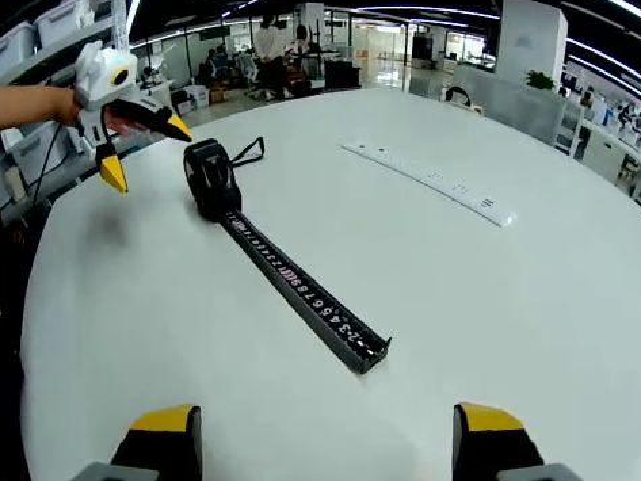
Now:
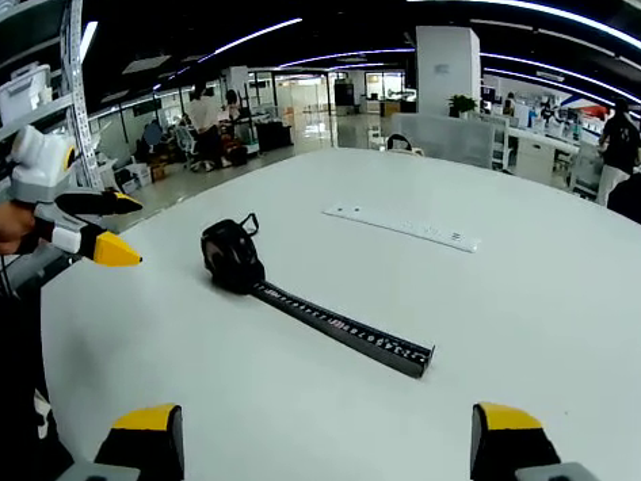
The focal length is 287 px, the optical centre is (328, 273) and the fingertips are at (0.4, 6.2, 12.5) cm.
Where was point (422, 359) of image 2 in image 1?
[371, 352]
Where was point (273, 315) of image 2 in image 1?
[230, 249]
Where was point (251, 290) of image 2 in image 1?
[220, 218]
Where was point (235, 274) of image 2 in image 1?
[205, 198]
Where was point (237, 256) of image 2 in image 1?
[208, 178]
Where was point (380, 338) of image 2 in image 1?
[329, 305]
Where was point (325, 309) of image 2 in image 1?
[284, 254]
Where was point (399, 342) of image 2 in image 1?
[350, 318]
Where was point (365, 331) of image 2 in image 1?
[315, 292]
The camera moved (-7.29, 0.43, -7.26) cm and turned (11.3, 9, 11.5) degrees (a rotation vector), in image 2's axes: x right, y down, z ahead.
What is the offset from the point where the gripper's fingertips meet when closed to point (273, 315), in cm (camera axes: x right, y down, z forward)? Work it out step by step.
In image 1: (230, 249)
Lens distortion: small
Without the rotation = (230, 249) rotated by (-11.3, -9, -11.5) degrees = (178, 332)
Shift in x = 178 − 273 = -95 px
Pixels from centre = 178 − 328 = -150 px
Depth = (focal length × move right − pixels from centre × move ahead) / shift = (287 × (-7.29) − (-150) × (-7.26)) / (-95) = (-2092.23 − 1089) / (-95) = -3181.23 / (-95) = 33.5 cm
Right of the camera ≈ -6.6 cm
Down from the camera ≈ 4.9 cm
Offset = (right, down, depth) − fingertips = (-6.6, 4.9, 33.5) − (0.4, 6.2, 12.5) = (-7.0, -1.3, 21.0) cm
Between the fingers? no
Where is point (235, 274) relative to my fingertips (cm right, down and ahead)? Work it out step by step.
In image 1: (205, 198)
Lens distortion: too large to triangulate
Depth by eye ≈ 34.9 cm
Right of the camera ≈ -11.8 cm
Down from the camera ≈ 0.1 cm
Offset = (right, down, depth) − fingertips = (-11.8, 0.1, 34.9) − (0.4, 6.2, 12.5) = (-12.2, -6.1, 22.4) cm
Between the fingers? no
